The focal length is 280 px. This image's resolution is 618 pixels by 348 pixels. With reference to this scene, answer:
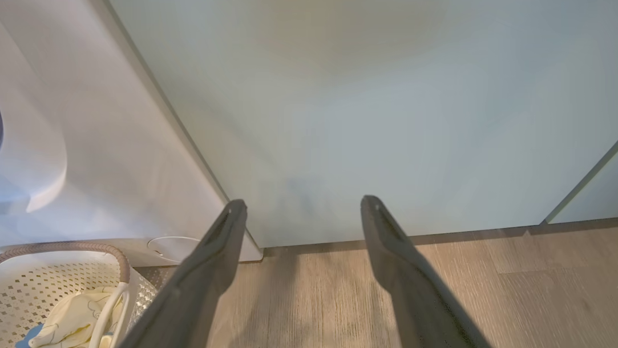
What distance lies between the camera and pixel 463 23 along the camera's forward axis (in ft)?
0.576

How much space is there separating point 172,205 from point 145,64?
19.1 centimetres

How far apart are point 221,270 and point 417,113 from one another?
8.23 inches

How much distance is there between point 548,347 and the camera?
377 mm

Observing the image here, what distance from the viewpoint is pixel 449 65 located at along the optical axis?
19.9cm

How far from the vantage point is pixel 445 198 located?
0.338 meters

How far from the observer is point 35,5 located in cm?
15.5

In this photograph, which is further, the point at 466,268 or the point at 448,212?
the point at 466,268

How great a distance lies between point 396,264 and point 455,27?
173 mm

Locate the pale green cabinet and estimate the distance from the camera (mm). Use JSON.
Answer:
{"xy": [368, 80], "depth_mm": 206}

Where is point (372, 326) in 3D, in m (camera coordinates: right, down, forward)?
(0.098, 0.234, 0.423)

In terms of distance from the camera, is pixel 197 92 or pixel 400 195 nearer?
pixel 197 92

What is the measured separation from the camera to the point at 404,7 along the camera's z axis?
0.167 m

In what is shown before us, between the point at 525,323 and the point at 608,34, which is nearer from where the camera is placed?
the point at 608,34

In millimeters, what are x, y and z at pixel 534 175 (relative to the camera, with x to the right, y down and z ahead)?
(257, 2, 310)

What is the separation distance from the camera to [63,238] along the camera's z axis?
0.399 m

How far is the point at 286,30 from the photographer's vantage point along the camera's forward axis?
175 mm

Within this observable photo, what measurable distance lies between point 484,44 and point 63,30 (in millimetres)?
281
